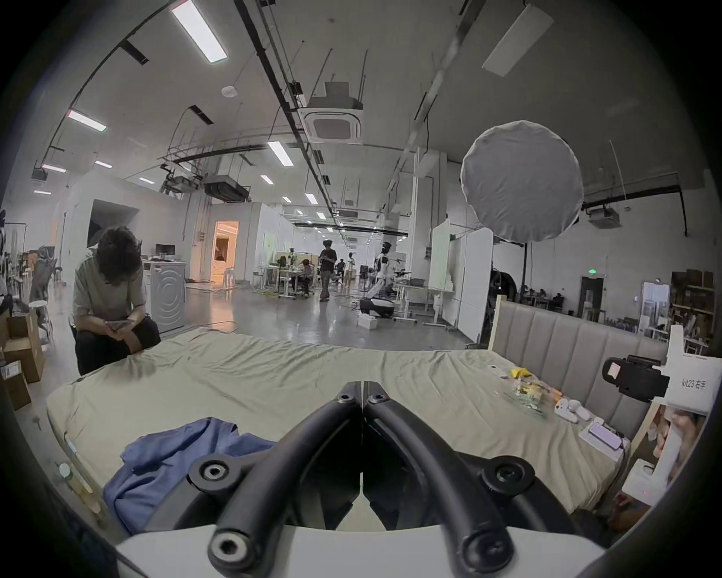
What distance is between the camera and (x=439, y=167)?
19.652 feet

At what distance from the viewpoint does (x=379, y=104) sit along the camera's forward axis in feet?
13.305

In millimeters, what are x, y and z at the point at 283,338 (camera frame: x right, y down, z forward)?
(-993, 618, 2576)

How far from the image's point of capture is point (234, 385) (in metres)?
0.628

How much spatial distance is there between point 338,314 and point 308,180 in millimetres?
5444

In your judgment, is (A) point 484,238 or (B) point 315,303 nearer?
(A) point 484,238

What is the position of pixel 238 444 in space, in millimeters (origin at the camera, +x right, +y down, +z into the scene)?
(-301, 379, 378)

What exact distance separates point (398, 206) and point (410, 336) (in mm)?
5944

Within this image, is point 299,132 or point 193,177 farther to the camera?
point 193,177

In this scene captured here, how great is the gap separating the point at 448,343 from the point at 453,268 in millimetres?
1796

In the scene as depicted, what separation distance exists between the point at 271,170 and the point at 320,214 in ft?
8.739

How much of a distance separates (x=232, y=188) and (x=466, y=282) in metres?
7.152

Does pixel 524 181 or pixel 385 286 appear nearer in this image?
pixel 524 181

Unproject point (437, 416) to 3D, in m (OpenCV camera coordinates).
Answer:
(0.252, 0.419, 0.601)

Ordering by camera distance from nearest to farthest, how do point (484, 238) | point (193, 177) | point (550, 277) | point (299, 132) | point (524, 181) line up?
point (524, 181) → point (484, 238) → point (299, 132) → point (193, 177) → point (550, 277)

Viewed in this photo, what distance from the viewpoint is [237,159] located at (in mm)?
5844

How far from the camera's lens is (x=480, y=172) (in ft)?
3.570

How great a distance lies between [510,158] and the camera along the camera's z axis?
0.901 meters

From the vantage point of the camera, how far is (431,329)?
12.171ft

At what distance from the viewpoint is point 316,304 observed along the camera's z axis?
5.077 metres

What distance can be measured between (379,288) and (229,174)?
659.4 cm

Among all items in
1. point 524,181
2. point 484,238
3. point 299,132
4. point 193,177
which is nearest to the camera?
point 524,181

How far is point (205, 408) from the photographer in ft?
1.526
